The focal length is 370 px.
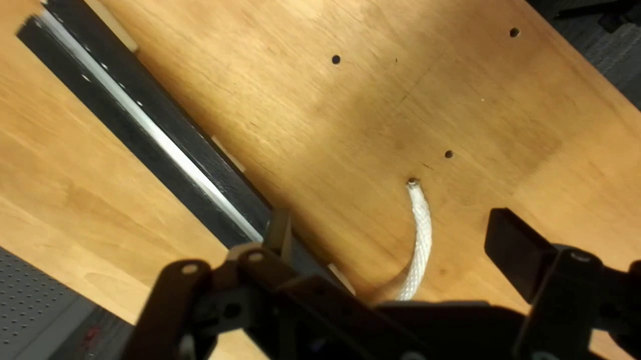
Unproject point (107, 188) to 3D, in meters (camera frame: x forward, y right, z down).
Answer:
(0.439, -0.256, 0.008)

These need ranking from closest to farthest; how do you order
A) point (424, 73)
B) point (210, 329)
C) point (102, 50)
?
point (210, 329) → point (102, 50) → point (424, 73)

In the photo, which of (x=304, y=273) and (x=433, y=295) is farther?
(x=433, y=295)

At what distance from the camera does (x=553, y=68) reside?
0.366 metres

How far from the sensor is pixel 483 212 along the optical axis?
1.393 ft

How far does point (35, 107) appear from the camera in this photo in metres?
0.410

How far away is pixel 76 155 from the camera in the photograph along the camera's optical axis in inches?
16.80

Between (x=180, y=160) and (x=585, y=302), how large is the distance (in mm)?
343

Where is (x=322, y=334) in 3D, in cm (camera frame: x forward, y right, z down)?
(8.2, 0.0, 3.4)

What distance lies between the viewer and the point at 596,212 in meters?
0.417

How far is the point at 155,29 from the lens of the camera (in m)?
0.374

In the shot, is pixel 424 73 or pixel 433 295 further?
pixel 433 295

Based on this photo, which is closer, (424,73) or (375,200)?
(424,73)

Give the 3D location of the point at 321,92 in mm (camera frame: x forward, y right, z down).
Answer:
(387, -1, -94)

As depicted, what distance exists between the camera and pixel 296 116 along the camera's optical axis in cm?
39.7

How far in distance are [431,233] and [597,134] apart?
0.200 meters

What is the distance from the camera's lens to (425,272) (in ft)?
1.498

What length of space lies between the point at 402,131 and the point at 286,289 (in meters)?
0.330

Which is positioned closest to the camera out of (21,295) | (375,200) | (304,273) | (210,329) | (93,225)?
(210,329)

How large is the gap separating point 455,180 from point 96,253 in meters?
0.454

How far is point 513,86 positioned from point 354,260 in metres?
0.262

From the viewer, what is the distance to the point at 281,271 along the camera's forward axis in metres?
0.108

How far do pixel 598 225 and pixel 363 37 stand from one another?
343mm
